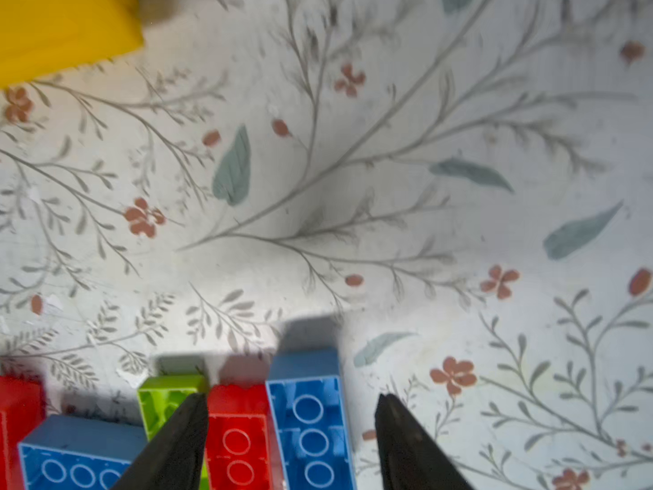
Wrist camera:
Suppose the lime-green brick located at 162,392 is centered in the frame; which way should the camera turn to center the blue brick located at 303,384 instead, left or right? right
If the image were flipped vertically, which would be further left, the lime-green brick located at 162,392 or the blue brick located at 303,384? the lime-green brick
